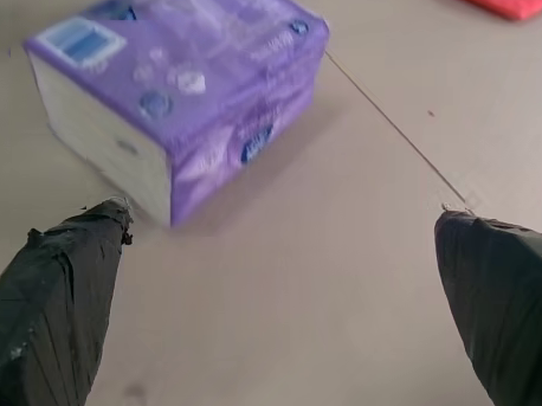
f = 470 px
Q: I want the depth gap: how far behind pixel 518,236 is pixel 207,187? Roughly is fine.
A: 6 in
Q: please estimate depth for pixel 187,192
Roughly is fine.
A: 8 in
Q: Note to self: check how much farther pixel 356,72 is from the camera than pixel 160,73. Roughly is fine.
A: 5 in
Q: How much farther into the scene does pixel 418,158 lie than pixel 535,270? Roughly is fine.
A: 9 in
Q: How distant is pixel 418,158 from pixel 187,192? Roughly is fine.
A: 6 in
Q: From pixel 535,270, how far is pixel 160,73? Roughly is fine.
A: 6 in
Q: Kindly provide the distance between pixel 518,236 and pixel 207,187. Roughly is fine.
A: 7 in
